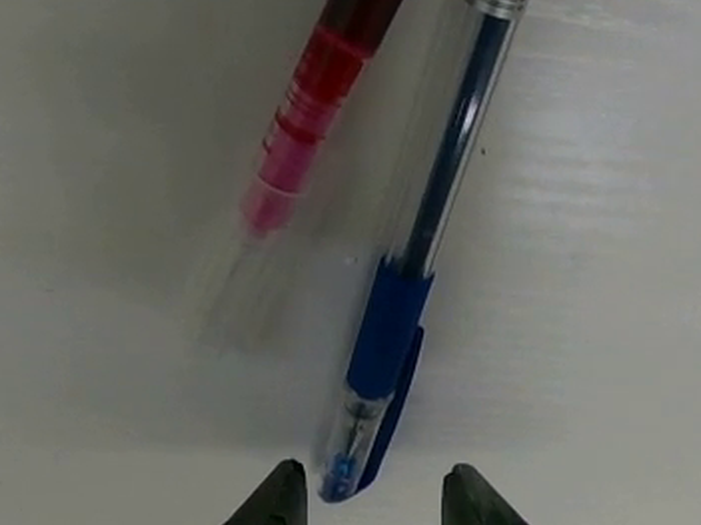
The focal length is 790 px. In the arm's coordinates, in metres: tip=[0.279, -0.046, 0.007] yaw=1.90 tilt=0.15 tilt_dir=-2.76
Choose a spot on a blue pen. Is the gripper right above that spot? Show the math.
Blue pen: pixel (424, 274)
Where the gripper would land: (374, 418)
Gap right in the picture ≈ 0.009 m
Gap up in the picture ≈ 0.034 m
Picture right, in the arm's axes = (cos(yaw), sin(yaw)) = (cos(1.90), sin(1.90)) = (-0.323, 0.946)
Picture up, in the arm's axes = (-sin(yaw), cos(yaw)) = (-0.946, -0.323)
Move = gap right × picture right + gap up × picture up = 0.009 × (-0.323, 0.946) + 0.034 × (-0.946, -0.323) = (-0.035, -0.002) m
Goal = tip + move = (0.279, -0.046) + (-0.035, -0.002) = (0.244, -0.048) m
Distance to move = √((-0.035)² + (-0.002)²) = 0.035 m
Lined up (within 0.02 m)? 0.035 ≥ 0.02, so no
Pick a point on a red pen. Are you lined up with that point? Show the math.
Red pen: pixel (336, 64)
Where the gripper would land: (374, 418)
Gap right in the picture ≈ -0.004 m
Gap up in the picture ≈ 0.072 m
Picture right, in the arm's axes = (cos(yaw), sin(yaw)) = (cos(1.90), sin(1.90)) = (-0.323, 0.946)
Picture up, in the arm's axes = (-sin(yaw), cos(yaw)) = (-0.946, -0.323)
Move = gap right × picture right + gap up × picture up = -0.004 × (-0.323, 0.946) + 0.072 × (-0.946, -0.323) = (-0.067, -0.027) m
Goal = tip + move = (0.279, -0.046) + (-0.067, -0.027) = (0.212, -0.073) m
Distance to move = √((-0.067)² + (-0.027)²) = 0.072 m
Lined up (within 0.02 m)? 0.072 ≥ 0.02, so no
